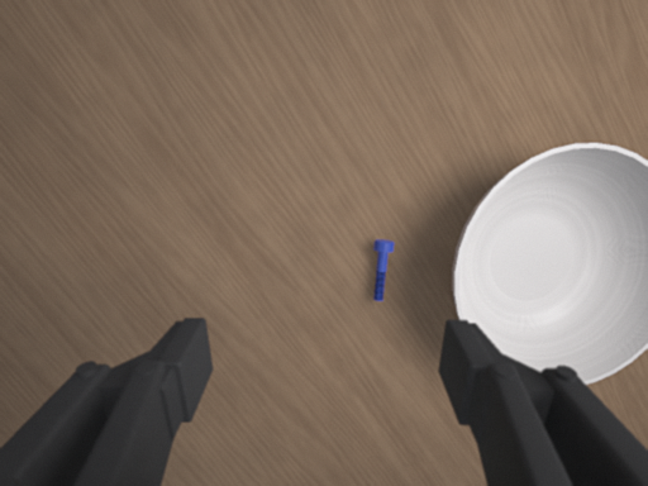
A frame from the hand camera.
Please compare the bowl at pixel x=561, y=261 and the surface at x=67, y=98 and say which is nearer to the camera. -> surface at x=67, y=98
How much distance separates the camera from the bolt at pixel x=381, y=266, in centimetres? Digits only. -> 28.0
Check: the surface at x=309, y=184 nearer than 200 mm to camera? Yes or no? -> no
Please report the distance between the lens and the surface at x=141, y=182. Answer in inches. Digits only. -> 10.3
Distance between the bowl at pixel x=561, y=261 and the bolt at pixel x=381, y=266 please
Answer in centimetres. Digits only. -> 15.5
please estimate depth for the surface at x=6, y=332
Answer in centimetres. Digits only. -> 27.0
